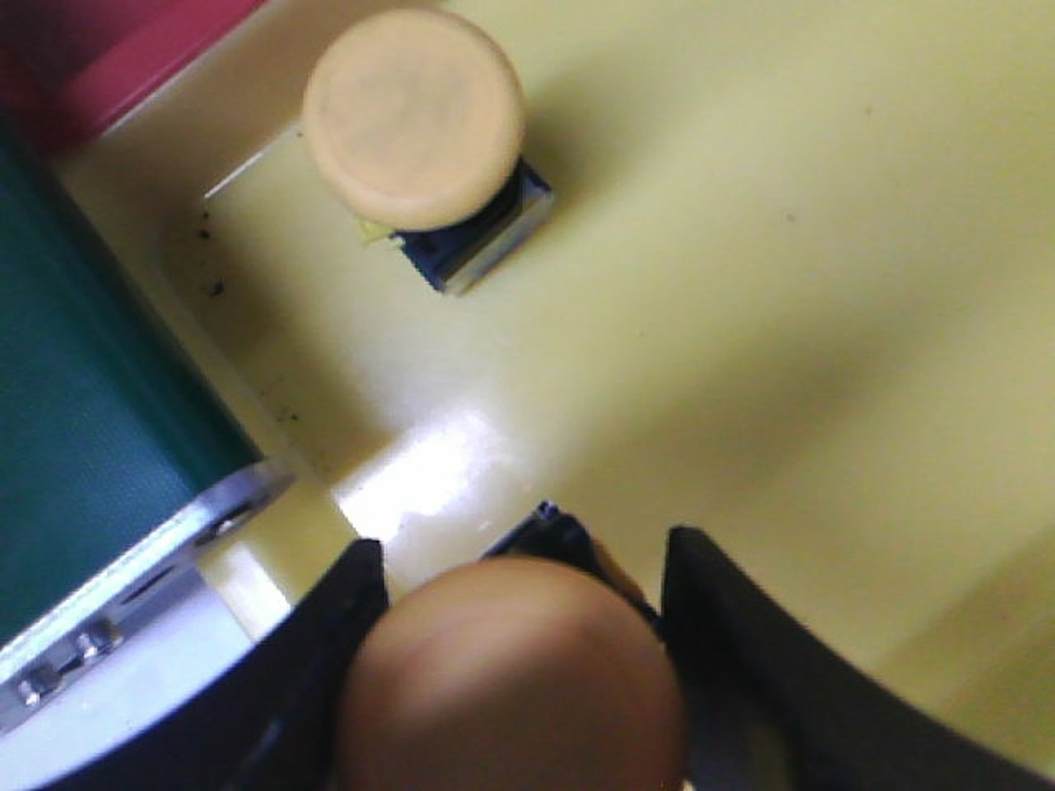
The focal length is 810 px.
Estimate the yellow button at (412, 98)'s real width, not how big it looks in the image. 38 mm
